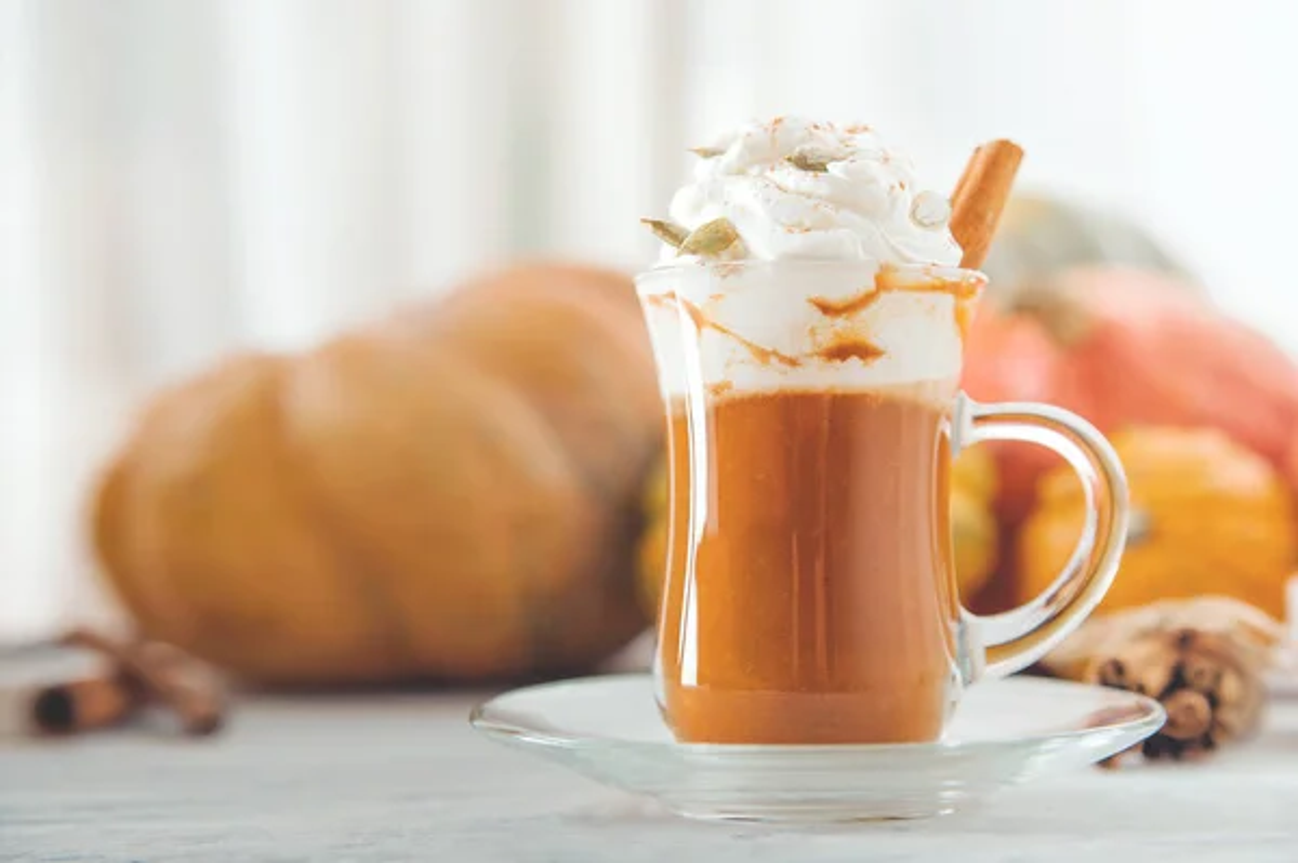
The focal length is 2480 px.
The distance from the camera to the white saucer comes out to 19.8 in.
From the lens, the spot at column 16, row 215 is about 38.4 in away.
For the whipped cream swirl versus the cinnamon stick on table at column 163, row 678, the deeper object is the cinnamon stick on table.
